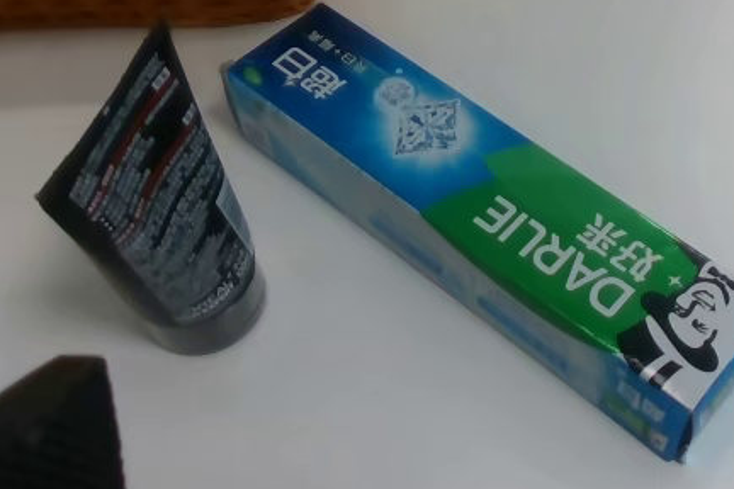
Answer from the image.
Input: how far the black tube seen at <143, 194> from gripper fingers
Roughly is fine.
Output: 10 inches
